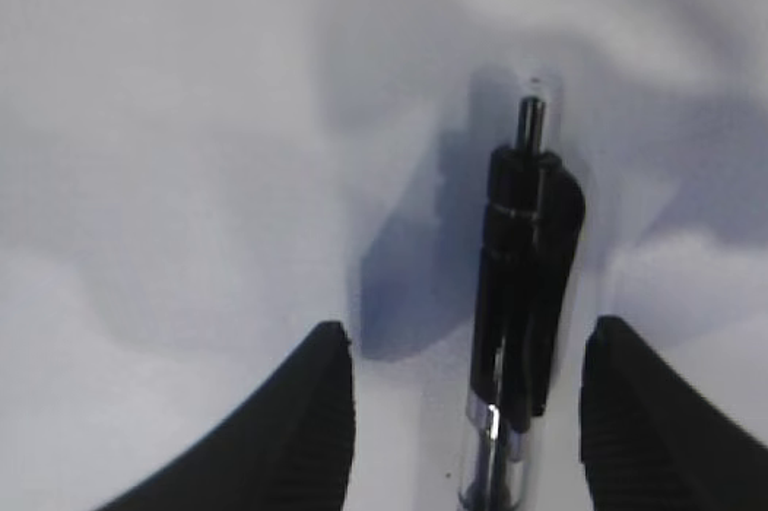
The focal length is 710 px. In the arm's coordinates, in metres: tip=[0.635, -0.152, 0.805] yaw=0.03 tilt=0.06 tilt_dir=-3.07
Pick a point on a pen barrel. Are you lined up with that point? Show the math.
Pen barrel: at (514, 333)
Spot straight below the gripper: (463, 335)
Offset right in the picture ≈ 0.008 m
Offset up in the picture ≈ 0.003 m
Picture right, in the arm's axes = (cos(yaw), sin(yaw)) = (cos(0.03), sin(0.03)) = (1.000, 0.030)
Picture up, in the arm's axes = (-sin(yaw), cos(yaw)) = (-0.030, 1.000)
Move = offset right * picture right + offset up * picture up = 0.008 * (1.000, 0.030) + 0.003 * (-0.030, 1.000) = (0.008, 0.003) m
Target = tip + move = (0.635, -0.152) + (0.008, 0.003) = (0.643, -0.149) m
Length of the move = sqrt(0.008^2 + 0.003^2) = 0.009 m
Lined up (within 0.02 m)? 0.009 < 0.02, so yes
